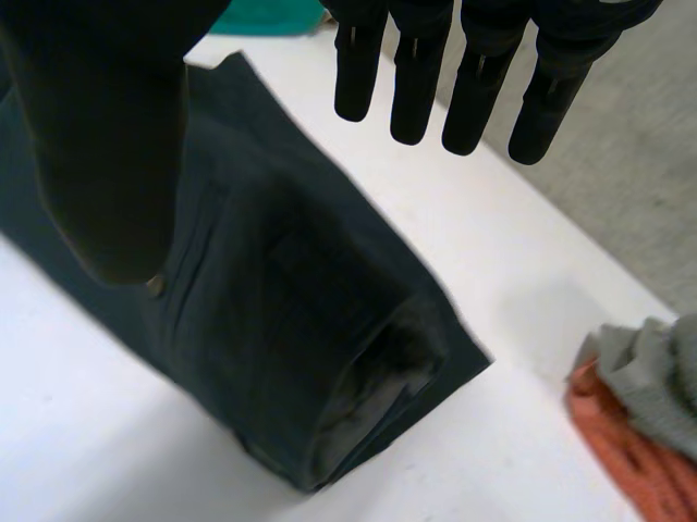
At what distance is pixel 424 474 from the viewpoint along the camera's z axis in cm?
29.7

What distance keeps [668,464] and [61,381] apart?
0.459m

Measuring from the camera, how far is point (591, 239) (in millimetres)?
710

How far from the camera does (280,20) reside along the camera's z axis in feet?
2.061

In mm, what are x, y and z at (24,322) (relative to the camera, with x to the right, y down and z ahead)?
(-185, 38, 246)

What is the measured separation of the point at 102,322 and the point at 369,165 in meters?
0.348

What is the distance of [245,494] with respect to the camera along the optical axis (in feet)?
0.789

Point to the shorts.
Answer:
[284, 327]

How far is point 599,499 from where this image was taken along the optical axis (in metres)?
0.354

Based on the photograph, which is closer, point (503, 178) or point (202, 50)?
point (202, 50)

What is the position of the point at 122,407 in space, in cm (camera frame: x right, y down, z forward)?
(-12.6, 8.5, 24.1)

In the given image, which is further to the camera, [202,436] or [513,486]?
[513,486]

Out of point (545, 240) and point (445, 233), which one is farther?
point (545, 240)

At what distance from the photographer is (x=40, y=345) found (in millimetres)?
242

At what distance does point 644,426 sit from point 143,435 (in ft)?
1.243

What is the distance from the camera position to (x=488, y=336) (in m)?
0.421

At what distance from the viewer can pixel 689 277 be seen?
0.648 metres

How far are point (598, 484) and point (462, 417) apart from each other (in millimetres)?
141
